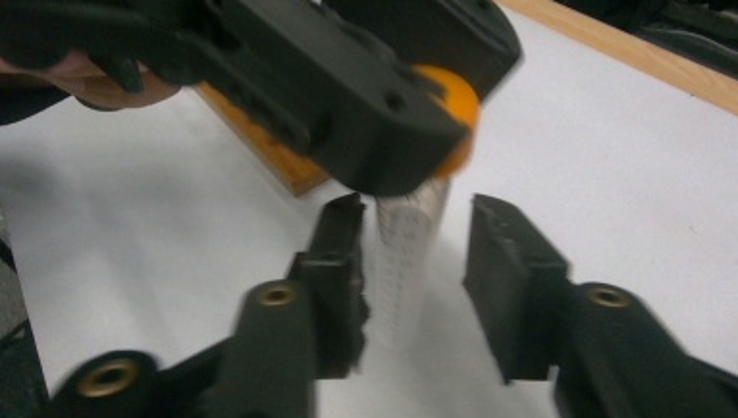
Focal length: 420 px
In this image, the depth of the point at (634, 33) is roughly 1570 mm.
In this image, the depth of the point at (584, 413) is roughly 68 mm.
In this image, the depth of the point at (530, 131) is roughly 331 mm.
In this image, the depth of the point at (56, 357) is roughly 220 mm.
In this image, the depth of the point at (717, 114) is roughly 341 mm.
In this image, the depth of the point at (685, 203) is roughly 282 mm.
